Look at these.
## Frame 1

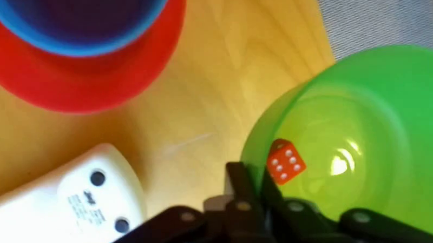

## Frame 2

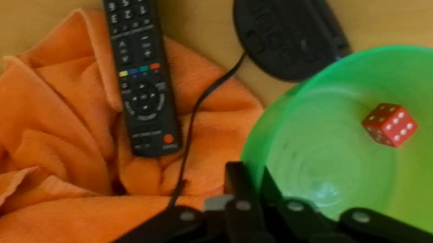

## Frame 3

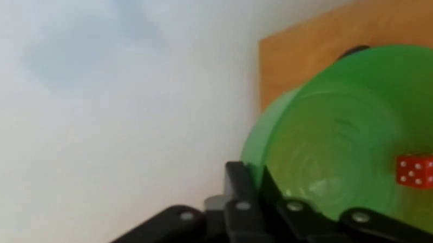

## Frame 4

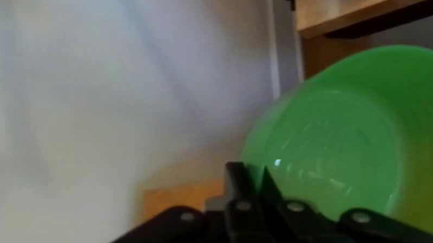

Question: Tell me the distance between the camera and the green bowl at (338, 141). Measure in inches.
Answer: ~8.5 inches

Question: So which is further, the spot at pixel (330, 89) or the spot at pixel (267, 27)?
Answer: the spot at pixel (267, 27)

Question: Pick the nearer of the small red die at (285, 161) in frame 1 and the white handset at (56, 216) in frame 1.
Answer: the small red die

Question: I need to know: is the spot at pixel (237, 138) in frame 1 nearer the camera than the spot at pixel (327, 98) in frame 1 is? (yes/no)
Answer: no

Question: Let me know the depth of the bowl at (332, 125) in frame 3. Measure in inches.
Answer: ~8.5 inches

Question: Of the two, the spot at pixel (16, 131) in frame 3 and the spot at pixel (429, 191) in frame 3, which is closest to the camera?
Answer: the spot at pixel (429, 191) in frame 3

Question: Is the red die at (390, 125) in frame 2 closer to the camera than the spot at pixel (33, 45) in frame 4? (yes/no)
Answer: yes

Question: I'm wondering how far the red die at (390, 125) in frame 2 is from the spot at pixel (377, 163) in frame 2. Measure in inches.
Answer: ~1.0 inches

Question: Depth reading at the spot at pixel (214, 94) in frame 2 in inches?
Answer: ~14.0 inches

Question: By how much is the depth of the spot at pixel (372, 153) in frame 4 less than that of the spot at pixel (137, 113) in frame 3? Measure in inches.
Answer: 15.4 inches

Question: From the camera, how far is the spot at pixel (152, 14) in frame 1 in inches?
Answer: ~6.1 inches

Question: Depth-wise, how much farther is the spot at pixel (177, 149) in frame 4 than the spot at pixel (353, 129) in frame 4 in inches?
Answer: ~22.3 inches

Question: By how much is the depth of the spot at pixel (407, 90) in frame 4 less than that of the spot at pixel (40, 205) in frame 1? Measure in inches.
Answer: 1.4 inches

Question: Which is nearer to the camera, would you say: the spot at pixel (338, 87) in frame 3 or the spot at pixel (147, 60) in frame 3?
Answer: the spot at pixel (338, 87) in frame 3

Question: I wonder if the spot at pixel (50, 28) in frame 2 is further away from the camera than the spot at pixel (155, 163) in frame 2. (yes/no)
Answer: yes

